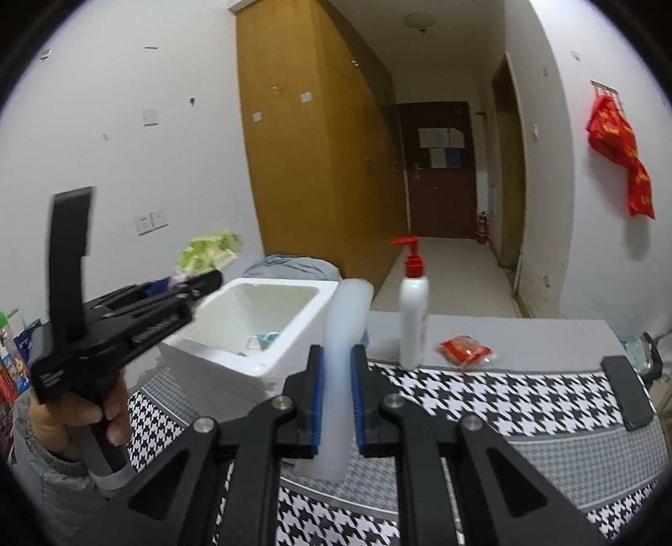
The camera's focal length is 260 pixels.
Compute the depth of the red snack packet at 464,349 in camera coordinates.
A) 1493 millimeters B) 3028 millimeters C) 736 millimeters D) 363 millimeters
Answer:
D
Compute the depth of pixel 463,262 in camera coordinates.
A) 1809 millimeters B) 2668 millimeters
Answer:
B
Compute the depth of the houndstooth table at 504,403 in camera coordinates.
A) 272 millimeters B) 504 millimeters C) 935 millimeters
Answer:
A
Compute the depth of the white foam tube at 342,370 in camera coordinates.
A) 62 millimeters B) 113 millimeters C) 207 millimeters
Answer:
B
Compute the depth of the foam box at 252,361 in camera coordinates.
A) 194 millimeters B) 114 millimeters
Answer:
A
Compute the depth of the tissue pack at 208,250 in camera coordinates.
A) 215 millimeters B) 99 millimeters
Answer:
A
